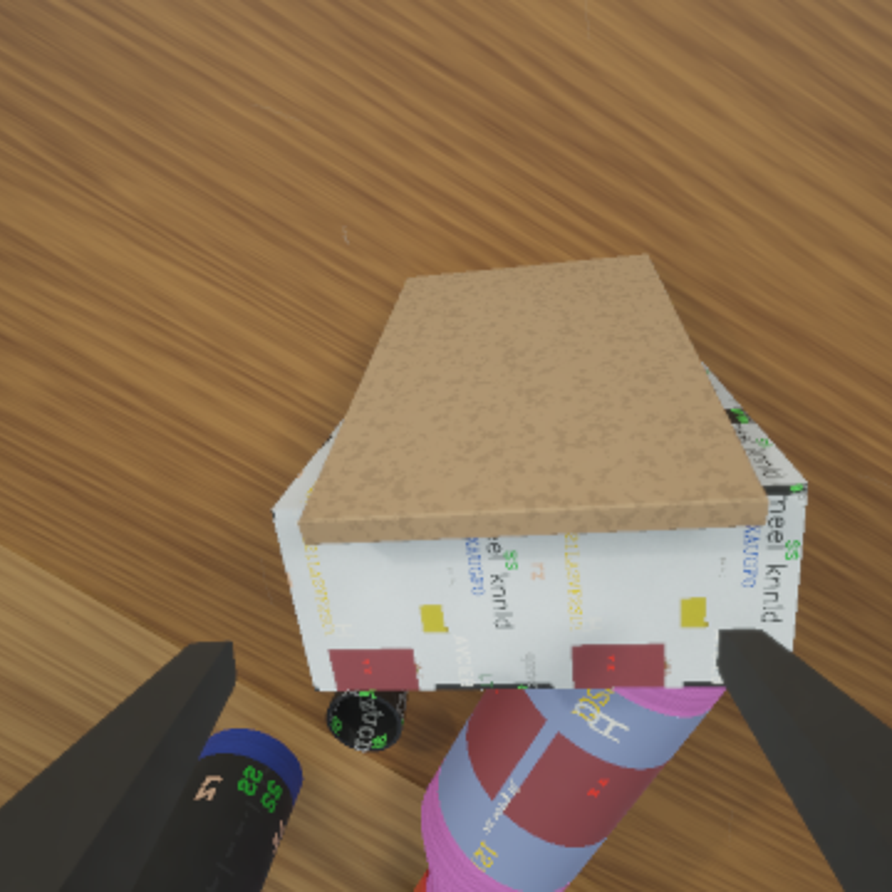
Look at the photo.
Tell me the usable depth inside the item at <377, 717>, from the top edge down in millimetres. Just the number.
17

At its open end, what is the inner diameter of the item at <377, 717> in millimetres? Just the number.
30

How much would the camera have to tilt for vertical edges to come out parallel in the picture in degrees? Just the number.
66

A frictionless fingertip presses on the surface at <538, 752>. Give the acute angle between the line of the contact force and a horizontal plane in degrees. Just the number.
58

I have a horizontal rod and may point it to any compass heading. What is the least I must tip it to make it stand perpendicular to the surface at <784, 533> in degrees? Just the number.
90

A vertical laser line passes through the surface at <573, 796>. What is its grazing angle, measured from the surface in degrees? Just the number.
89

